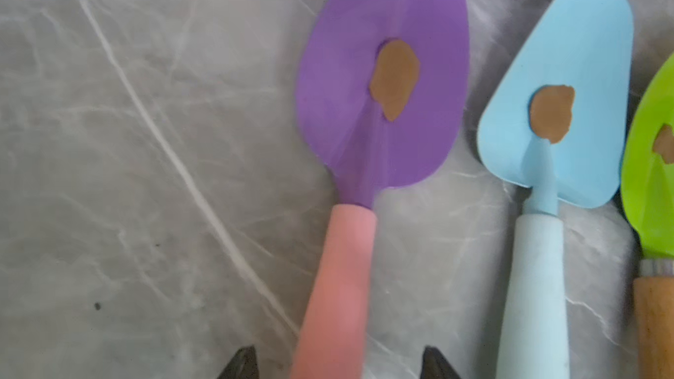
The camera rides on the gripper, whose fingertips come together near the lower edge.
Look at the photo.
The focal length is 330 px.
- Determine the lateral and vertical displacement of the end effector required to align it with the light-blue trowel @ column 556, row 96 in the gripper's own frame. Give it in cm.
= 10.1 right and 5.3 up
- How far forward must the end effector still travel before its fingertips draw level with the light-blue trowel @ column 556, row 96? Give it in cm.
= 9.0
